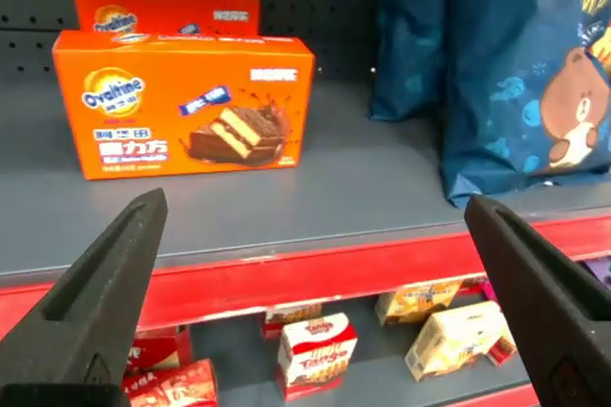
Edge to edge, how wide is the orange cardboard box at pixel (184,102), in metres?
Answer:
0.105m
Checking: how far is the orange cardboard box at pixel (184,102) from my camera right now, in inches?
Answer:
11.4in
